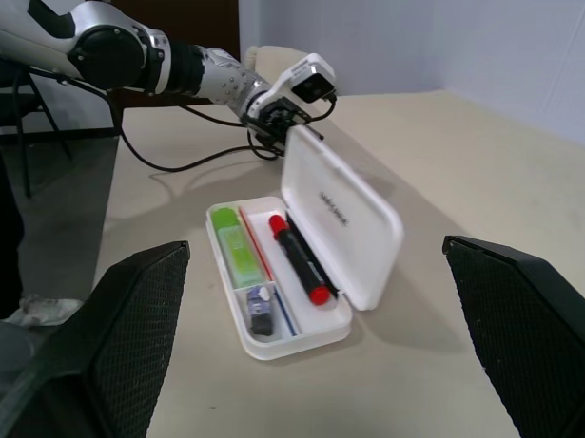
The photo places pixel 275,390 at a depth of 241 millimetres.
The photo places pixel 178,206 at a depth of 428 millimetres.
Pixel 131,323 sits 66 millimetres from the camera.
The estimated depth of pixel 311,141 from the camera is 351 millimetres.
From pixel 275,390 to pixel 178,206 it is 254 millimetres.
